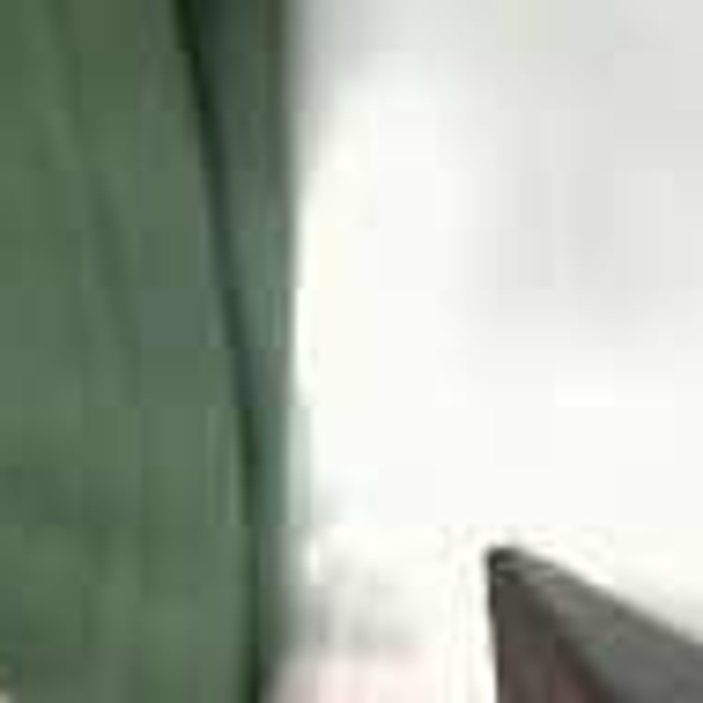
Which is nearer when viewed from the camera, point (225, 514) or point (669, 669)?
point (669, 669)

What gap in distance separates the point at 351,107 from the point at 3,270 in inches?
2.43

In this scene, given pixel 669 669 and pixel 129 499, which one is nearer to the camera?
pixel 669 669

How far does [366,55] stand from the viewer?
175mm

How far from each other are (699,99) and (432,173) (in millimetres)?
30

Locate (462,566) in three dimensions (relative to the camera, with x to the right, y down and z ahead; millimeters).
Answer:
(14, 27, 220)

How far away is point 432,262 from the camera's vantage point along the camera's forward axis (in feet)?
0.62

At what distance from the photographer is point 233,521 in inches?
9.20

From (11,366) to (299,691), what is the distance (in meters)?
0.07

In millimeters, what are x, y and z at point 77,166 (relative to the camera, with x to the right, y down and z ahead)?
(-33, -22, 202)

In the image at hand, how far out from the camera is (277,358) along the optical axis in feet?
0.69

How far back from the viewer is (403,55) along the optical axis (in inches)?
6.84

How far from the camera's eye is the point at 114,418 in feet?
0.75

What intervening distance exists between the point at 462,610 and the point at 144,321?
56mm

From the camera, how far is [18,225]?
0.696ft

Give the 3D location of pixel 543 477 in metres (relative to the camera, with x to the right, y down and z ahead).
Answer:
(0.022, 0.015, 0.204)

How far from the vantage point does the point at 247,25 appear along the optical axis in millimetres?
178

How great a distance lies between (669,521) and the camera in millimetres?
201

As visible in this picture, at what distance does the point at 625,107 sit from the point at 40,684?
0.520 ft
